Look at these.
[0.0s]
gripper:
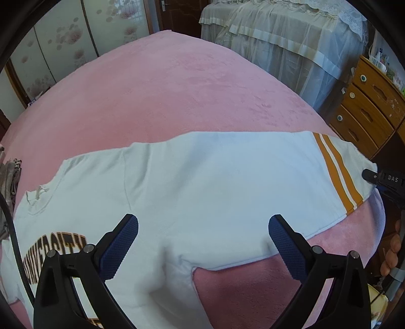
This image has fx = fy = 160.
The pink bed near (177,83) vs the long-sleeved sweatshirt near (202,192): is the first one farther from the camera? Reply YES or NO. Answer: YES
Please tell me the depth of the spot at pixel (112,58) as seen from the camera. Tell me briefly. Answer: Maybe 594 mm.
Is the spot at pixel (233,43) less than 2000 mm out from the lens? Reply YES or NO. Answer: YES
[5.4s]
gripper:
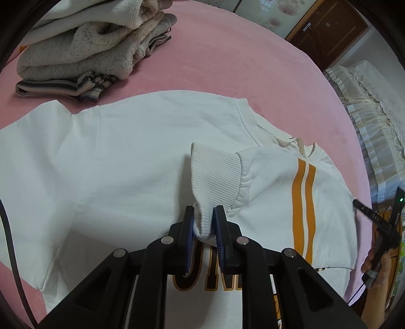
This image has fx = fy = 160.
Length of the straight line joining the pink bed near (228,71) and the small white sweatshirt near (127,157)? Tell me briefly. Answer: Best guess: 215 mm.
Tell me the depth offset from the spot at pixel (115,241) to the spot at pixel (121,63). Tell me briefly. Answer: The gap is 41 mm.
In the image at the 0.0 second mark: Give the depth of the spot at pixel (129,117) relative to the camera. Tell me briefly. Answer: 264 mm, roughly.
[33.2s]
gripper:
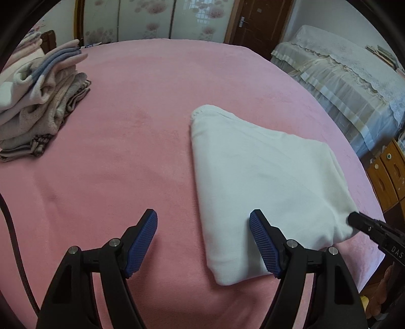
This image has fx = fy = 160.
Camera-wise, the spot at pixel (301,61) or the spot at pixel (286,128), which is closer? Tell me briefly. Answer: The spot at pixel (286,128) is nearer the lens.
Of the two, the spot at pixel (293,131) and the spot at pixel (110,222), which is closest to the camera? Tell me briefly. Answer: Going with the spot at pixel (110,222).
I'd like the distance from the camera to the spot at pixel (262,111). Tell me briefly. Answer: I'd estimate 406 mm.
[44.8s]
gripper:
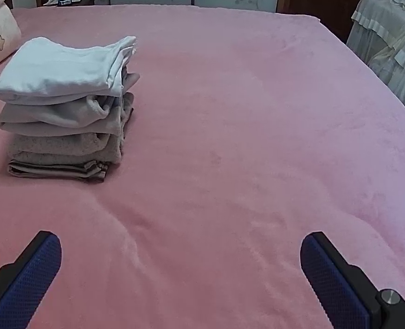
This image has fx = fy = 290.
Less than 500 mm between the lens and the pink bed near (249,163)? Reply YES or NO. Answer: NO
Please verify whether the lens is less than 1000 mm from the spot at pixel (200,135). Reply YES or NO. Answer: YES
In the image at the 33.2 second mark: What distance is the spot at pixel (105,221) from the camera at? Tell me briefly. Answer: About 176 mm.
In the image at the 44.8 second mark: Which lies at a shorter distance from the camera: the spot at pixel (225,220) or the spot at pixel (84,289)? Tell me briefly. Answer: The spot at pixel (84,289) is nearer.
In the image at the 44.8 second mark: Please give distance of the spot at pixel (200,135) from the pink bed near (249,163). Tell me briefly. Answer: They're about 150 mm apart.
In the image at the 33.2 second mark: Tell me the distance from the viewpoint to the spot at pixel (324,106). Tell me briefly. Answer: Its depth is about 863 mm.
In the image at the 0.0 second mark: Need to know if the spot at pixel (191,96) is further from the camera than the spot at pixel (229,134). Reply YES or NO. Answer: YES
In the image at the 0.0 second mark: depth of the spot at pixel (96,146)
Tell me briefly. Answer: The spot at pixel (96,146) sits about 237 mm away.
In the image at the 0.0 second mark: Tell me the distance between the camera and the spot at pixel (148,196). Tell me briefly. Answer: Close to 179 mm.
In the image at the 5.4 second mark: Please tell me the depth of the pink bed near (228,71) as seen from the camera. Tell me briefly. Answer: Close to 221 mm.
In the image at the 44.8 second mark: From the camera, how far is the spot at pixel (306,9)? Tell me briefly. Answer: About 2543 mm from the camera.
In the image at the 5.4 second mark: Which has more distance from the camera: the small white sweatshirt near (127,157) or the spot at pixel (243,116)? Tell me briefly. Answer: the spot at pixel (243,116)
